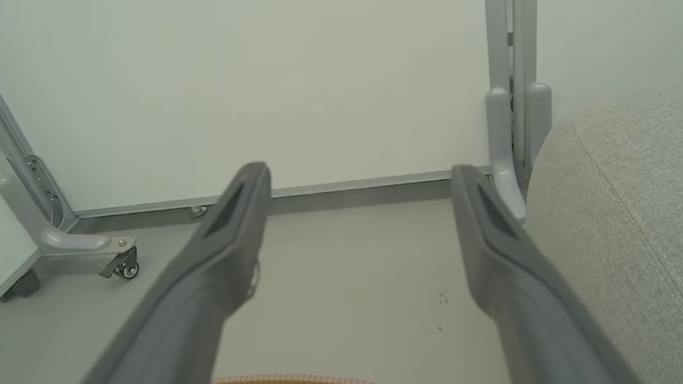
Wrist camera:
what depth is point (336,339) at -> roughly 714 mm
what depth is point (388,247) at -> roughly 850 mm
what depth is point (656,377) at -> roughly 278 mm
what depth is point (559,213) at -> roughly 431 mm
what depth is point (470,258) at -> roughly 94 mm
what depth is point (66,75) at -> roughly 850 mm
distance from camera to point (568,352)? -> roughly 68 mm
